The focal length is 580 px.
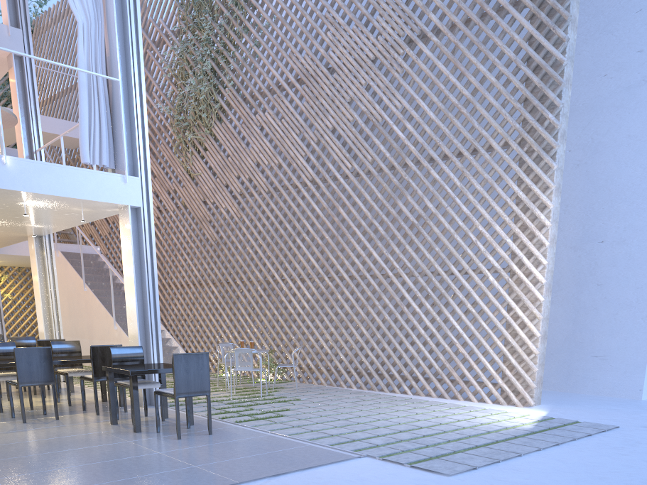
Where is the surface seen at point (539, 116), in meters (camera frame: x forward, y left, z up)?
(4.16, -1.34, 0.72)

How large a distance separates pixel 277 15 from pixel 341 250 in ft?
6.38

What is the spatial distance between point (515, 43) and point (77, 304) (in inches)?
198

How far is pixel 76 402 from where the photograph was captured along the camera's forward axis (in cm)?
394

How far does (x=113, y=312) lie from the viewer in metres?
6.31

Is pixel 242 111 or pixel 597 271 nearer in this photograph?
pixel 597 271

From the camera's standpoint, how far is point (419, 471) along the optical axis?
216 cm

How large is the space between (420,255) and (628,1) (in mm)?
2314

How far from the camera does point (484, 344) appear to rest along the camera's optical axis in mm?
4097

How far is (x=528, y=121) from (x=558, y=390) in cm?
202

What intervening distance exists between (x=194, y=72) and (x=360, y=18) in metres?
1.96

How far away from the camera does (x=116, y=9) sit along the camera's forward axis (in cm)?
405

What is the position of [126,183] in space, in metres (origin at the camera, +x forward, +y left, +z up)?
(3.86, 1.18, 0.32)

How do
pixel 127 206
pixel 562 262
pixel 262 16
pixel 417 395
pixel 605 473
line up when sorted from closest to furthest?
pixel 605 473 < pixel 127 206 < pixel 417 395 < pixel 562 262 < pixel 262 16

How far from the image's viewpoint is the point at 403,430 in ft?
9.74

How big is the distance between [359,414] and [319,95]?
280 centimetres

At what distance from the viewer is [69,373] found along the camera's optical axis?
3.79 metres

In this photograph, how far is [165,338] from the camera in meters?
6.50

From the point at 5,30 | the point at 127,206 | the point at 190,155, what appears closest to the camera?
the point at 127,206

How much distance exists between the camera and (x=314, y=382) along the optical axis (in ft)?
16.8

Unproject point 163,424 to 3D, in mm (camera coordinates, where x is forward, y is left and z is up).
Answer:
(3121, 890, -954)

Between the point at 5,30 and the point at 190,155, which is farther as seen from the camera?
the point at 190,155
